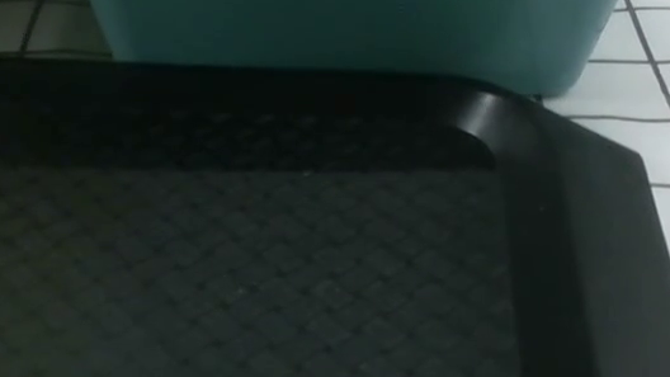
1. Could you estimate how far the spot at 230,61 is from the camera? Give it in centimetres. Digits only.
40.9
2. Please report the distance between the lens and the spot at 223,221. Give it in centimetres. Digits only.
35.7
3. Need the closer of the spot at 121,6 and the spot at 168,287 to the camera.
spot at 168,287
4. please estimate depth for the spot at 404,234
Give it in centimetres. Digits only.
35.5
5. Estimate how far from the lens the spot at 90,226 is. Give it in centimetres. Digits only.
35.4
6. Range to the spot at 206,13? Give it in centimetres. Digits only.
38.8
